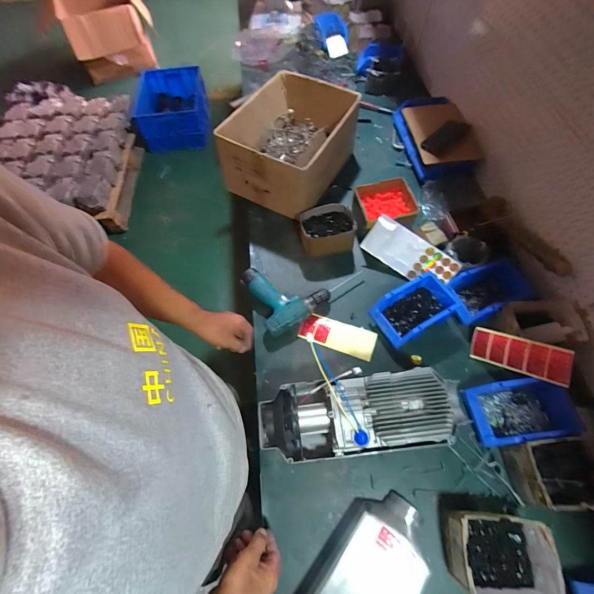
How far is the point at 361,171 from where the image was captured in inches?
43.23

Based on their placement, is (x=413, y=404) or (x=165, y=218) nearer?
(x=413, y=404)

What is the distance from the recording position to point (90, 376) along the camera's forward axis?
7.94 inches

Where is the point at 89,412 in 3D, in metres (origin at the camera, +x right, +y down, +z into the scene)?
(-0.126, 0.070, 0.191)

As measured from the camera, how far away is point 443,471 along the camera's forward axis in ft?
2.147

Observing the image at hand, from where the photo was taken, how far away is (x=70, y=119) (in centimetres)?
214.9

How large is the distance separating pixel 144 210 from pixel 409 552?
2002mm

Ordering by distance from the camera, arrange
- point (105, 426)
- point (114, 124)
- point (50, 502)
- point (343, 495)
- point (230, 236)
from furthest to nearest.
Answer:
point (114, 124) > point (230, 236) > point (343, 495) > point (105, 426) > point (50, 502)

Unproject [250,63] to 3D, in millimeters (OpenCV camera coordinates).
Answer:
(-207, -1028, 1385)

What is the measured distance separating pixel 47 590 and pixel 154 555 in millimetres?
77

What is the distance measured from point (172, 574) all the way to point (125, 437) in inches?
4.25

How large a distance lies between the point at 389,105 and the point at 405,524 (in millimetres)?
1326

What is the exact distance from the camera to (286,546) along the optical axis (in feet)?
1.959

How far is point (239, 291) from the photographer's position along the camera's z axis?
5.751 feet

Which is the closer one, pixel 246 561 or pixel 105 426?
pixel 105 426

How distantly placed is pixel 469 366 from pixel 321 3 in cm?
187.8

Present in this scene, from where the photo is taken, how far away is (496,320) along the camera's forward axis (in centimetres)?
74.1

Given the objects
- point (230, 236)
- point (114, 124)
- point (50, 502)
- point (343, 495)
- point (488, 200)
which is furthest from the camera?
point (114, 124)

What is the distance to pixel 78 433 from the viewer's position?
0.597 feet

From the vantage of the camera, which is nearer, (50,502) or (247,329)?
(50,502)

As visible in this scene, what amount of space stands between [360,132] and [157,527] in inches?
49.31

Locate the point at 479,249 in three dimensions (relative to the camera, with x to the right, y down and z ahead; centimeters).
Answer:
(48.1, -12.6, 82.7)

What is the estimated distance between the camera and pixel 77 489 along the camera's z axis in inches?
6.43
